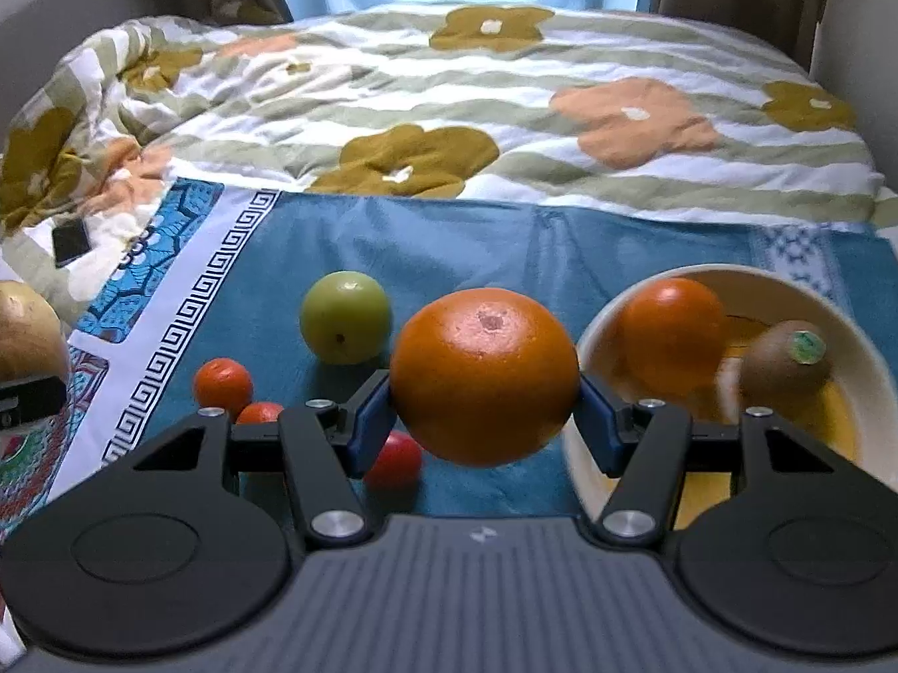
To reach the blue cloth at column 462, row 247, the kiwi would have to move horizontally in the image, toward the left.
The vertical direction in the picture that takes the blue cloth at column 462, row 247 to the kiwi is down.
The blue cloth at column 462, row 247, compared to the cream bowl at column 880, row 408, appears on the left side in the image.
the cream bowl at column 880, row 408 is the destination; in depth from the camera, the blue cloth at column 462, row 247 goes closer
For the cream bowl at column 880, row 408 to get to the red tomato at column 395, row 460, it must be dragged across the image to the left.
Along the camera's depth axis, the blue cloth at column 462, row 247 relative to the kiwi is farther.
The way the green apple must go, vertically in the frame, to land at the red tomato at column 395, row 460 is down.
